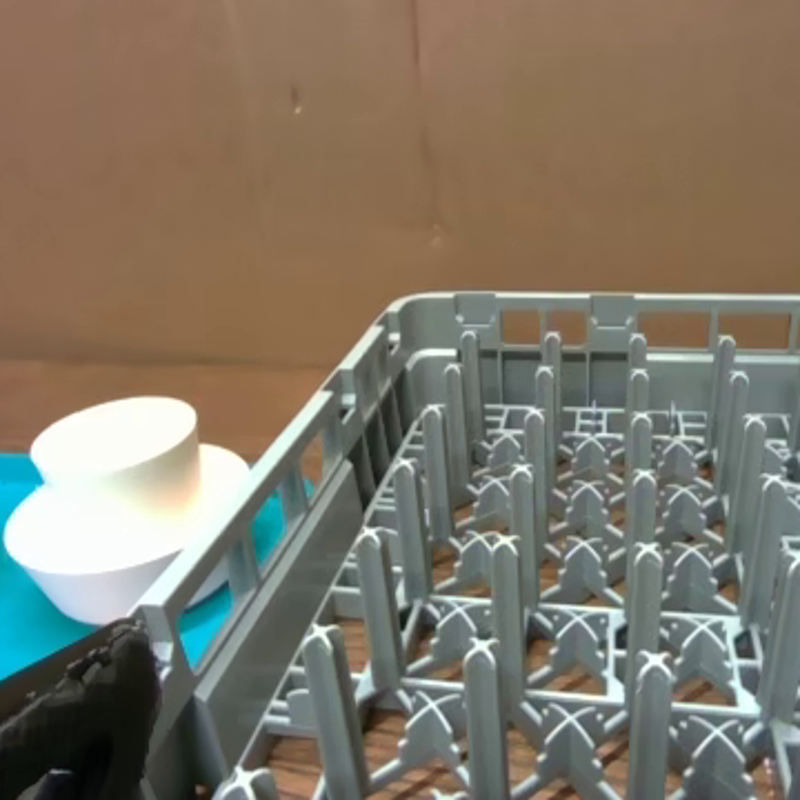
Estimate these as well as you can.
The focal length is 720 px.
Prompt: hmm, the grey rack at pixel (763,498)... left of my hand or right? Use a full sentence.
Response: To center on the grey rack, the arm must translate right.

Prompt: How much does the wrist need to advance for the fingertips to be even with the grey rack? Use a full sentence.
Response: Moving straight along its axis, the tool tip reaches the level of the grey rack after 0.201 meters.

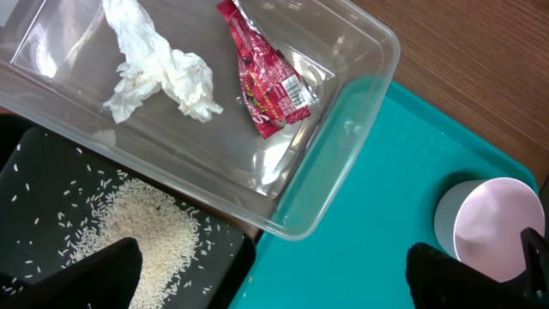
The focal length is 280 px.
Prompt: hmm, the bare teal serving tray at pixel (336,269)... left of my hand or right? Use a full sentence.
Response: To center on the bare teal serving tray, the arm must translate right.

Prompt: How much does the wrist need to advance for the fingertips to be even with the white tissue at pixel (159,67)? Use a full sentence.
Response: Moving straight along its axis, the tool tip reaches the level of the white tissue at pixel (159,67) after 0.180 meters.

